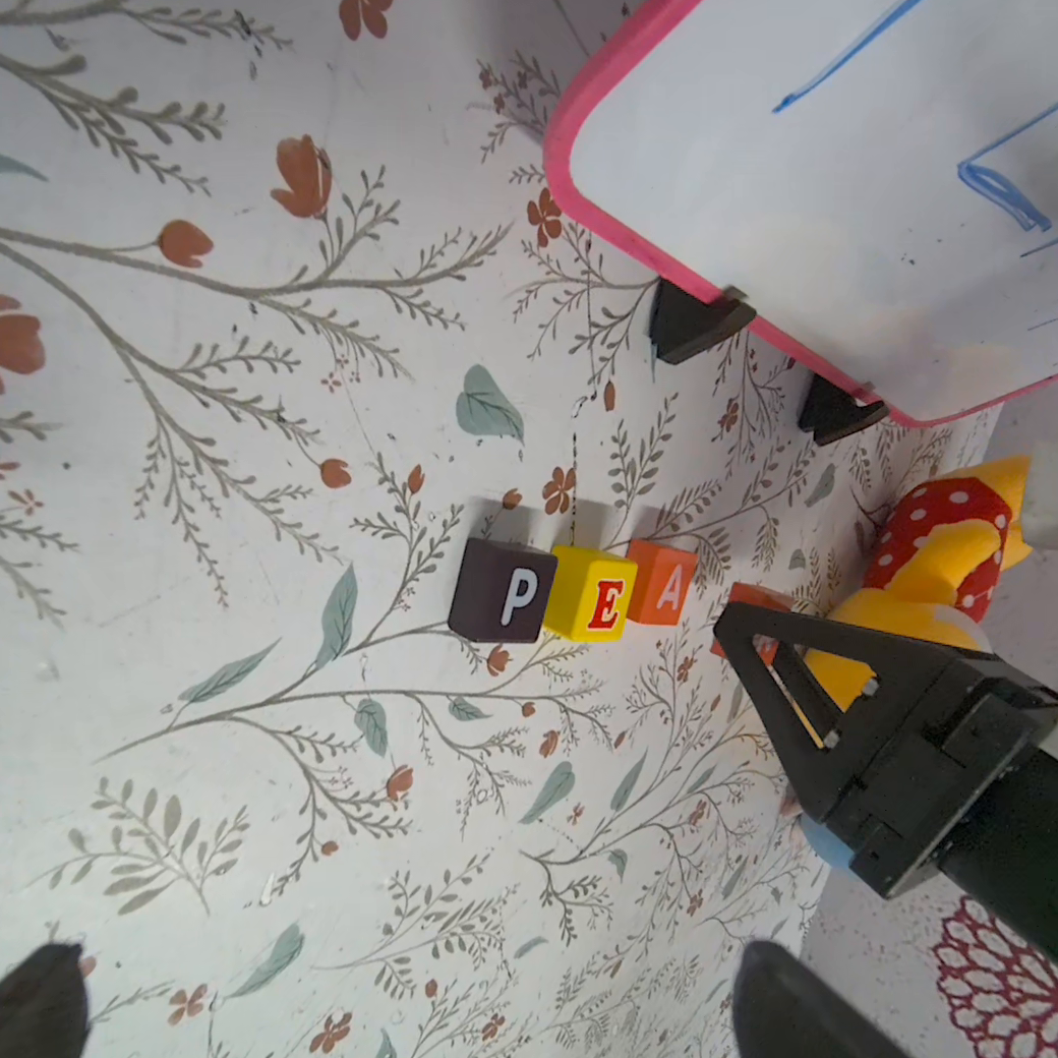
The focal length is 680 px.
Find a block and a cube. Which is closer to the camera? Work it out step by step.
Block: pixel (505, 582), depth ≈ 21.3 cm
Cube: pixel (667, 569), depth ≈ 26.4 cm
Comparison: 21.3 < 26.4
Closer to the camera: block
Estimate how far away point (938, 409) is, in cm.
34.7
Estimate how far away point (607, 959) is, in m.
0.370
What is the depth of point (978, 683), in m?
0.204
